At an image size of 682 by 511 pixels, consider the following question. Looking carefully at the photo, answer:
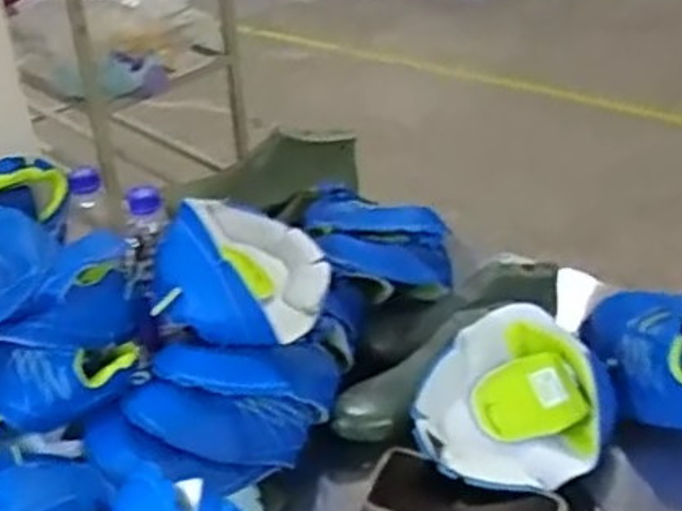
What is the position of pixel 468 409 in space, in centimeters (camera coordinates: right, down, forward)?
(11.7, 14.4, 87.6)

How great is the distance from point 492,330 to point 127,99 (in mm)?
802

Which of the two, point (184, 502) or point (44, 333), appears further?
point (44, 333)

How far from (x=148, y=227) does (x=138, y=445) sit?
20.5cm

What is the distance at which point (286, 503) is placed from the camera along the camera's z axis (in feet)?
2.794

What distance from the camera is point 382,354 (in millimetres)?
963

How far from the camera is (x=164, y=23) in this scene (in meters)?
1.590

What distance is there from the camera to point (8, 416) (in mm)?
747

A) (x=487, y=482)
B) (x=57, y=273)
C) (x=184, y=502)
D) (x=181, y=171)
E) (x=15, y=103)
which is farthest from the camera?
(x=181, y=171)

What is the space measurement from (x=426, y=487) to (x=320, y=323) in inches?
7.68

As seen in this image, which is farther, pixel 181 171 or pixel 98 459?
pixel 181 171

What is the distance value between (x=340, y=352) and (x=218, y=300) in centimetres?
16.7

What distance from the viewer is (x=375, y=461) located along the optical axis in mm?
861

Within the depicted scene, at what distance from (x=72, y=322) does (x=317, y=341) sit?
0.234m

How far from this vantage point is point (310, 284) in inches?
35.31

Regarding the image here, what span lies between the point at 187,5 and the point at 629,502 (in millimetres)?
1248

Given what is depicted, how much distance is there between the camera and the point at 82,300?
78.2cm

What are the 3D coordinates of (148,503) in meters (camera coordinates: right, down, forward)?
(-0.123, 0.159, 0.582)

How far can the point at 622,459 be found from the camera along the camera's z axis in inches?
33.93

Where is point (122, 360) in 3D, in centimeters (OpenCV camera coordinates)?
(-19.2, 9.3, 80.3)

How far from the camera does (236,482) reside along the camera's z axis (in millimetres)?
811

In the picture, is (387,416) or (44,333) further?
(387,416)

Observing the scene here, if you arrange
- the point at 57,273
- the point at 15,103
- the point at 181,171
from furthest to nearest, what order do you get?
the point at 181,171
the point at 15,103
the point at 57,273
